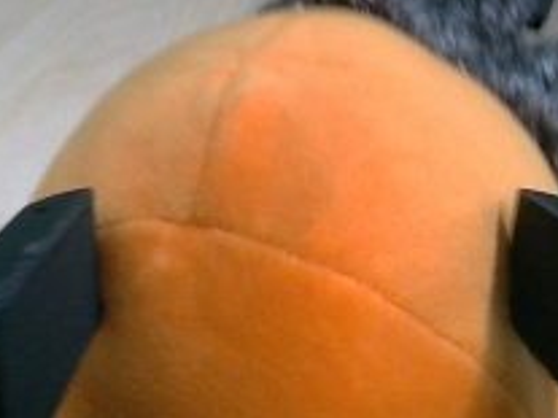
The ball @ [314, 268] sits 8.7 cm from the camera.
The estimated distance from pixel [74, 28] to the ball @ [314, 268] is 21.7 cm.
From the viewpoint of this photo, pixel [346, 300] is 8.7 cm away.
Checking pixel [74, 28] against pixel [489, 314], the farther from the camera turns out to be pixel [74, 28].
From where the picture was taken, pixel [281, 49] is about 10.0 cm away.
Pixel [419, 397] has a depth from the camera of 8.8 cm.
